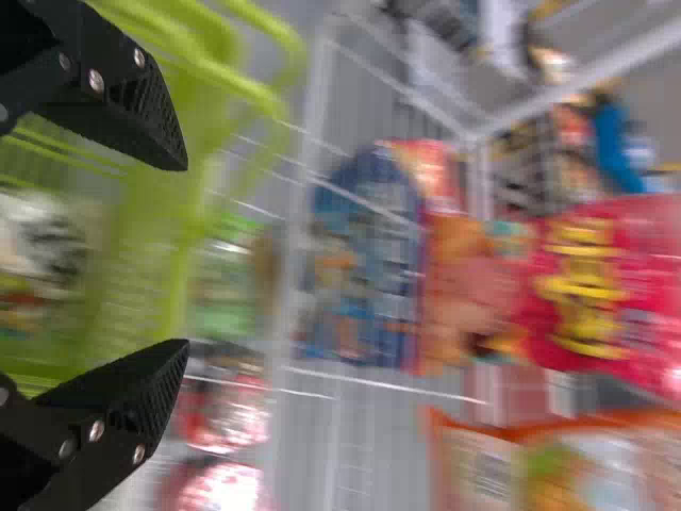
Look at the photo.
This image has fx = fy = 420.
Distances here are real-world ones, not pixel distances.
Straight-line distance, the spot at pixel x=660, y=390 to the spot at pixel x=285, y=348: 270 mm.
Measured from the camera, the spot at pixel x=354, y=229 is 504 mm away.
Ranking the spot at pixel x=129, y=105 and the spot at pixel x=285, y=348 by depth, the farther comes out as the spot at pixel x=285, y=348.
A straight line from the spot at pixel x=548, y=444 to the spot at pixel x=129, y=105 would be 352 mm long.
